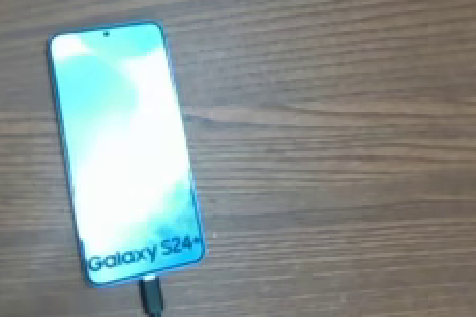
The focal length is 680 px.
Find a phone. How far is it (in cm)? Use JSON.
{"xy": [112, 73], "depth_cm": 42.9}
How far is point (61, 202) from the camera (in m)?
0.414
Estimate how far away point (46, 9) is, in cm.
43.6
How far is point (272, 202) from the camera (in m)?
0.450
